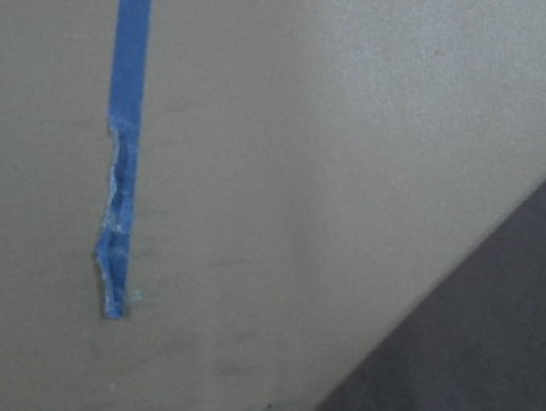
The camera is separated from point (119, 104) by 19 centimetres.
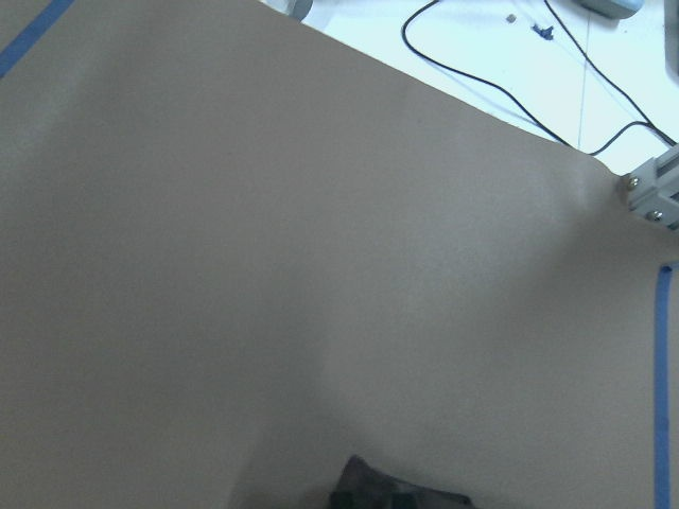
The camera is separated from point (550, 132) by 52 centimetres.
